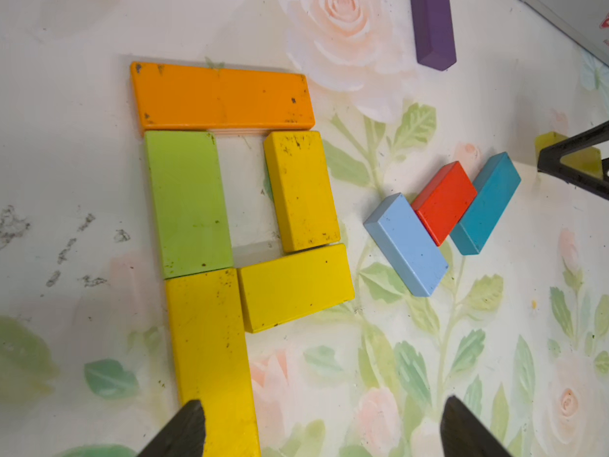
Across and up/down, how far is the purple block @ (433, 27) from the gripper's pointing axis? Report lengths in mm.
80 right; 106 up
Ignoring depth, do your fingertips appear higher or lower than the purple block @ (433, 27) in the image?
lower
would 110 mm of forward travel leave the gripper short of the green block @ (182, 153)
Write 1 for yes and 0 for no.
0
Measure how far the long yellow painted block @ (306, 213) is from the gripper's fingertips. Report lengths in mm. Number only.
100
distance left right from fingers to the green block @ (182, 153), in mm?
64 left
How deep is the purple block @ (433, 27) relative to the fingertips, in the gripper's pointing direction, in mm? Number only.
223
